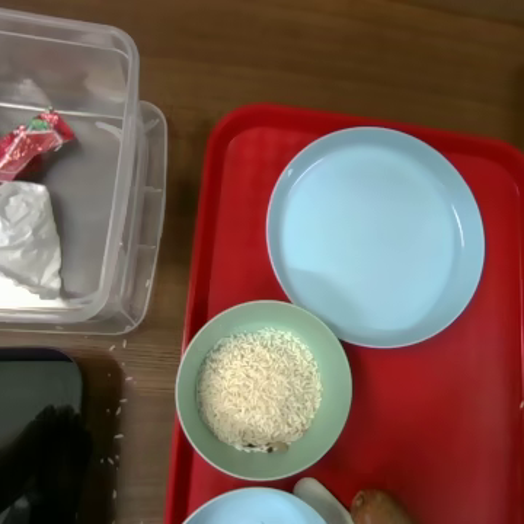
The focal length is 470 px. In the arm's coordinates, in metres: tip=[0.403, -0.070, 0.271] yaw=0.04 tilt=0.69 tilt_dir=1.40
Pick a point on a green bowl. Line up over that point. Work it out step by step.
Green bowl: at (267, 313)
Spot straight below the gripper: (252, 384)
Error right in the image ≈ 0.008 m
Error up in the image ≈ 0.052 m
Image right, in the arm's axes = (cos(yaw), sin(yaw)) = (cos(0.04), sin(0.04)) = (0.999, 0.040)
Image up, in the arm's axes = (-sin(yaw), cos(yaw)) = (-0.040, 0.999)
Move = error right · image right + error up · image up = 0.008 · (0.999, 0.040) + 0.052 · (-0.040, 0.999) = (0.006, 0.052) m
Target = tip + move = (0.403, -0.070) + (0.006, 0.052) = (0.409, -0.018) m
Distance to move = √(0.006² + 0.052²) = 0.052 m
Lined up already (within 0.02 m)? 0.052 ≥ 0.02, so no
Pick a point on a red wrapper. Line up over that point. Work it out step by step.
Red wrapper: at (9, 160)
Spot straight below the gripper: (252, 384)
Error right in the image ≈ -0.184 m
Error up in the image ≈ 0.158 m
Image right, in the arm's axes = (cos(yaw), sin(yaw)) = (cos(0.04), sin(0.04)) = (0.999, 0.040)
Image up, in the arm's axes = (-sin(yaw), cos(yaw)) = (-0.040, 0.999)
Move = error right · image right + error up · image up = -0.184 · (0.999, 0.040) + 0.158 · (-0.040, 0.999) = (-0.190, 0.150) m
Target = tip + move = (0.403, -0.070) + (-0.190, 0.150) = (0.213, 0.080) m
Distance to move = √((-0.190)² + 0.150²) = 0.242 m
Lined up already (within 0.02 m)? 0.242 ≥ 0.02, so no
